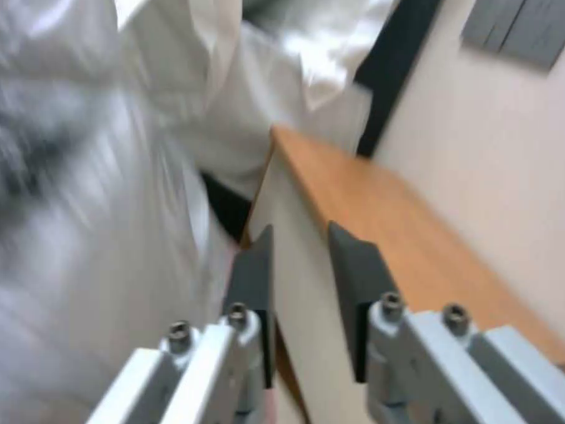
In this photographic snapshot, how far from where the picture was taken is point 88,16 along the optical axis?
399mm

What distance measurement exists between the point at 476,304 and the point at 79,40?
584 millimetres

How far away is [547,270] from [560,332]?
6.7cm

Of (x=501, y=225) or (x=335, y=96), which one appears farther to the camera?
(x=335, y=96)

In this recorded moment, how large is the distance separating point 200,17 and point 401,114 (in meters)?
0.498

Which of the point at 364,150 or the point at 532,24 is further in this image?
the point at 364,150

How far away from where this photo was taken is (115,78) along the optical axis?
0.436 meters

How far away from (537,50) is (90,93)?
69.2 cm

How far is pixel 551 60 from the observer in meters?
0.470

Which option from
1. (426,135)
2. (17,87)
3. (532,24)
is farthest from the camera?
(426,135)

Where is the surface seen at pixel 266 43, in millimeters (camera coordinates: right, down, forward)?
(-30, -233, 558)

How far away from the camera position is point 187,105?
0.469m

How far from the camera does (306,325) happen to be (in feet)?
1.332

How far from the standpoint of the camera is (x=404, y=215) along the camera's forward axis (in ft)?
1.663

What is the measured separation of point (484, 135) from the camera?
54.5 centimetres

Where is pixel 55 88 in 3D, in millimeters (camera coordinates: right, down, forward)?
(-320, -131, 420)

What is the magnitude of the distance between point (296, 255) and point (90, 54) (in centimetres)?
35.5

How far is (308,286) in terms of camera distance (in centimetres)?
40.8

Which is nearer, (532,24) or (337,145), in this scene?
(532,24)

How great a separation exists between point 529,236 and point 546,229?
0.022 m

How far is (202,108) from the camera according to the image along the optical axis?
1.528 feet

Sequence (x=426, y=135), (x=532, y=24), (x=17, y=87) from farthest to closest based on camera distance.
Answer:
(x=426, y=135)
(x=532, y=24)
(x=17, y=87)

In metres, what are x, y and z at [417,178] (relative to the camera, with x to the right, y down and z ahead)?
(0.291, -0.055, 0.655)
